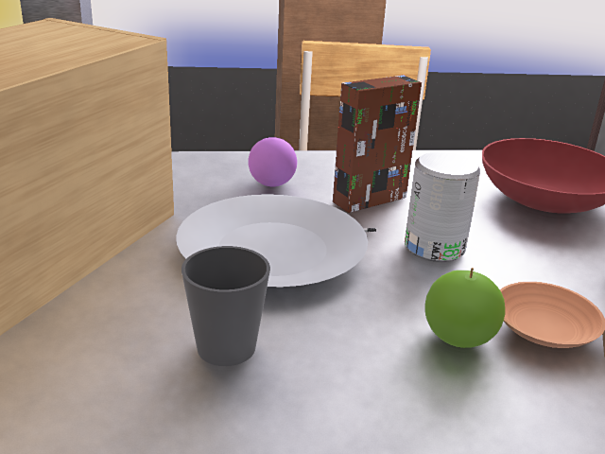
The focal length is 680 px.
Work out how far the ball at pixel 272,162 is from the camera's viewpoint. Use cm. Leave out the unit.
89.2
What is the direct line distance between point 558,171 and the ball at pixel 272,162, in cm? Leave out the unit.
43.5
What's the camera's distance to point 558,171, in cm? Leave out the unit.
99.6
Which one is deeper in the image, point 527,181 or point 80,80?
point 527,181
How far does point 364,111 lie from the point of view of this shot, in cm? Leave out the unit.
81.6
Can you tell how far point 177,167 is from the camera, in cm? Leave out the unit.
97.5
